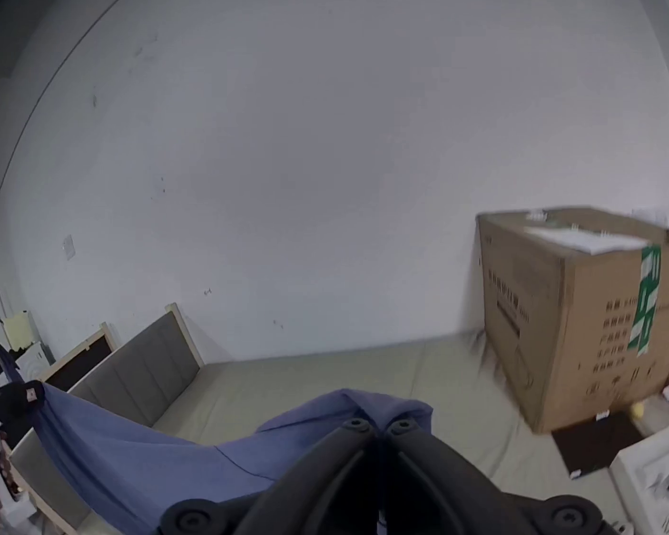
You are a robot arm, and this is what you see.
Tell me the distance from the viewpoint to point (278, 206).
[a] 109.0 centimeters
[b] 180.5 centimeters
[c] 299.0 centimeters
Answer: [a]
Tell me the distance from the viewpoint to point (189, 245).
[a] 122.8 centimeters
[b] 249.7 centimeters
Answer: [a]
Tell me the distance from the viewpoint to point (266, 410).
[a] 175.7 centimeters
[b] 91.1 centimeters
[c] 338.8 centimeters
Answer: [b]
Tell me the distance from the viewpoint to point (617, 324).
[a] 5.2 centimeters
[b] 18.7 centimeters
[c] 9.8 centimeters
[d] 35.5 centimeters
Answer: [d]
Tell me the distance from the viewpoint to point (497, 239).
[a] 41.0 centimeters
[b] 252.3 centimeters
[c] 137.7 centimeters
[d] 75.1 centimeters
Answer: [d]
